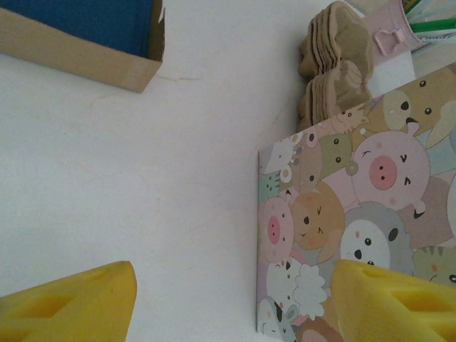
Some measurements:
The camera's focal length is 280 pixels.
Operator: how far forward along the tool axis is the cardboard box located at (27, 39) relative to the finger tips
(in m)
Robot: 0.151
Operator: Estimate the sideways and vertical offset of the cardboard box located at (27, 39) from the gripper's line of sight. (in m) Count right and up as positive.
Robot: (-0.148, 0.071)
